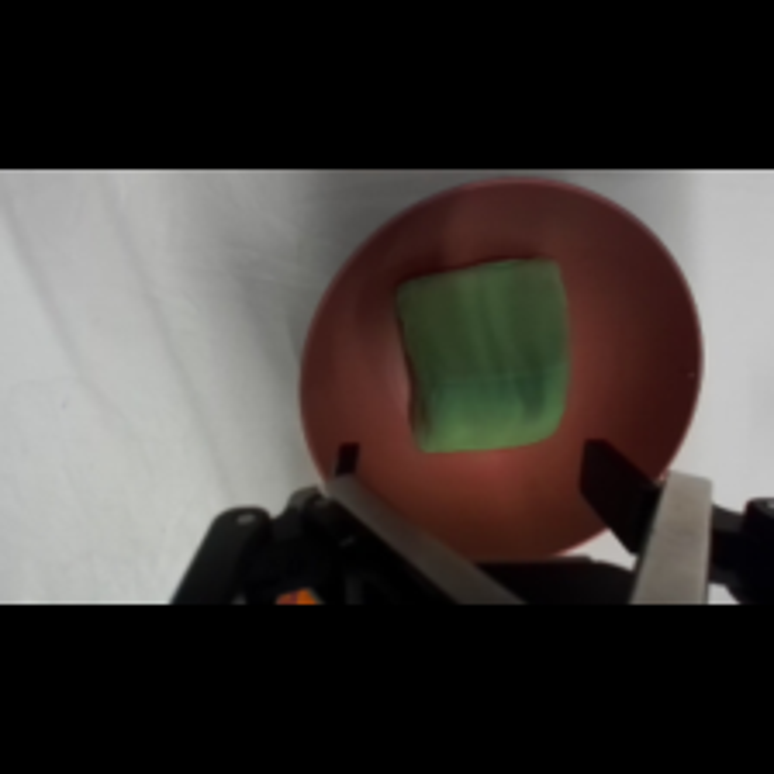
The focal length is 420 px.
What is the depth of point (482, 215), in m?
0.18
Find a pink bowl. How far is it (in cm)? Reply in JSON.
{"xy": [354, 347], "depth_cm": 20.6}
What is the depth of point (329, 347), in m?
0.18
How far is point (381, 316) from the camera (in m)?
0.21
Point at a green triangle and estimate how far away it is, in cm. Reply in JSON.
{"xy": [488, 357], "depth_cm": 18.5}
